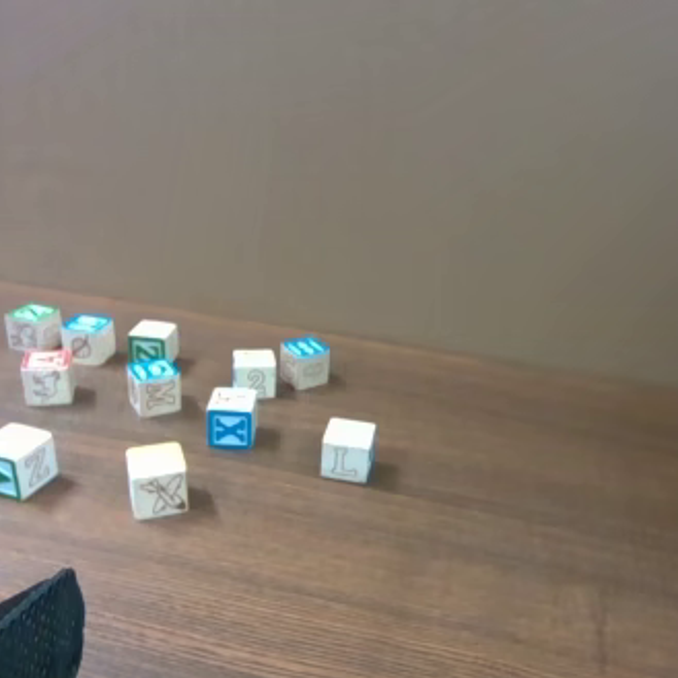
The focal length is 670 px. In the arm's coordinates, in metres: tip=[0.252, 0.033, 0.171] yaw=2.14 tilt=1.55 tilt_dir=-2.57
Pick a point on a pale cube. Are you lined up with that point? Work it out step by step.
Pale cube: at (15, 464)
Where the gripper would land if lowered straight down: below the picture
Gap right in the picture ≈ -0.202 m
Gap up in the picture ≈ 0.237 m
Picture right, in the arm's axes = (cos(yaw), sin(yaw)) = (cos(2.14), sin(2.14)) = (-0.539, 0.842)
Picture up, in the arm's axes = (-sin(yaw), cos(yaw)) = (-0.842, -0.539)
Move = gap right × picture right + gap up × picture up = -0.202 × (-0.539, 0.842) + 0.237 × (-0.842, -0.539) = (-0.091, -0.298) m
New position = tip + move = (0.252, 0.033) + (-0.091, -0.298) = (0.161, -0.265) m
Distance to move = √((-0.091)² + (-0.298)²) = 0.312 m
Lined up (within 0.02 m)? 0.312 ≥ 0.02, so no
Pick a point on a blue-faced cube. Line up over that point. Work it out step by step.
Blue-faced cube: at (231, 409)
Where the gripper would land if lowered straight down: below the picture
Gap right in the picture ≈ -0.101 m
Gap up in the picture ≈ 0.317 m
Picture right, in the arm's axes = (cos(yaw), sin(yaw)) = (cos(2.14), sin(2.14)) = (-0.539, 0.842)
Picture up, in the arm's axes = (-sin(yaw), cos(yaw)) = (-0.842, -0.539)
Move = gap right × picture right + gap up × picture up = -0.101 × (-0.539, 0.842) + 0.317 × (-0.842, -0.539) = (-0.212, -0.256) m
New position = tip + move = (0.252, 0.033) + (-0.212, -0.256) = (0.040, -0.223) m
Distance to move = √((-0.212)² + (-0.256)²) = 0.332 m
Lined up already (within 0.02 m)? 0.332 ≥ 0.02, so no
